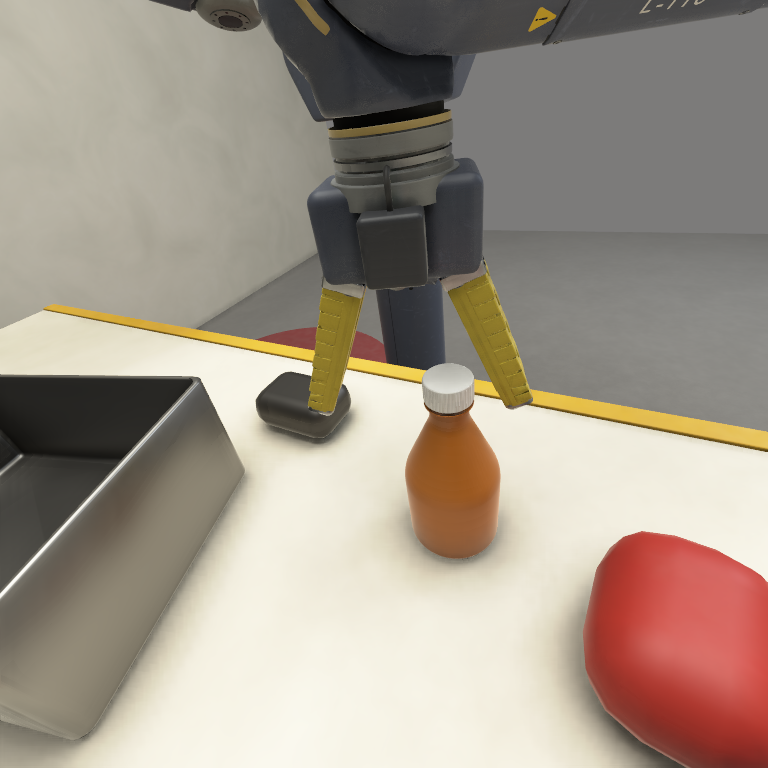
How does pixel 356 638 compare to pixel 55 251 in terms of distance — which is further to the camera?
pixel 55 251

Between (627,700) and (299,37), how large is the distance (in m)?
0.330

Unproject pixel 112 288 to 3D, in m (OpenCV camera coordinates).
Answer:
(-1.437, -0.505, 2.125)

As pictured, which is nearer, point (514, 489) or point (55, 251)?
point (514, 489)

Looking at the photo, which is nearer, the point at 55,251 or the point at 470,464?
the point at 470,464

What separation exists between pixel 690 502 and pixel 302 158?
3.543 metres

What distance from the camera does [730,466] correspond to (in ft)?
1.128

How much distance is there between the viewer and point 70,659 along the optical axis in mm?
234

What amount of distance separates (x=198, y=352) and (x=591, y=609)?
0.606m

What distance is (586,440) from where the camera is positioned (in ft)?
1.272

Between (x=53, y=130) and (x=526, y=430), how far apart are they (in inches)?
95.81

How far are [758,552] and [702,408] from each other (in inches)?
59.21

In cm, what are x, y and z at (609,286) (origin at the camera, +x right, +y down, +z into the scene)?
(131.5, -56.9, 234.3)

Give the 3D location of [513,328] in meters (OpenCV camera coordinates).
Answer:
(0.679, -0.291, 2.107)

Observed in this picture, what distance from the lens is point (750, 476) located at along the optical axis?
33.4 centimetres

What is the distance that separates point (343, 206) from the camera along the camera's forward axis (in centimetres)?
20.4

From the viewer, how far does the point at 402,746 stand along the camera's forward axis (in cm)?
22.6

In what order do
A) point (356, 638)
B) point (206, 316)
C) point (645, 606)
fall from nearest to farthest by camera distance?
point (645, 606)
point (356, 638)
point (206, 316)

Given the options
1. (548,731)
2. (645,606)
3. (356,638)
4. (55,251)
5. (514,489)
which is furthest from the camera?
(55,251)

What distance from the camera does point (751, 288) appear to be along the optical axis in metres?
2.118

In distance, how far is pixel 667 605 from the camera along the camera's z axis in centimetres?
20.0

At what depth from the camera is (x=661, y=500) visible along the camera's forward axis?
1.072 feet

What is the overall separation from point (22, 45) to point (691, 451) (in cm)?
262.7
